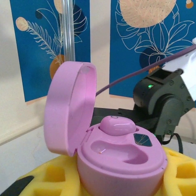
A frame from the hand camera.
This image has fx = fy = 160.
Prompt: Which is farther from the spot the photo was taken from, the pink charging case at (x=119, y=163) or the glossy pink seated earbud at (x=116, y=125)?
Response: That would be the glossy pink seated earbud.

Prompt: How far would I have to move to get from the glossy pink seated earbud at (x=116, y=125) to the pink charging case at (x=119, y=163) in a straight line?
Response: My estimate is 0.027 m.

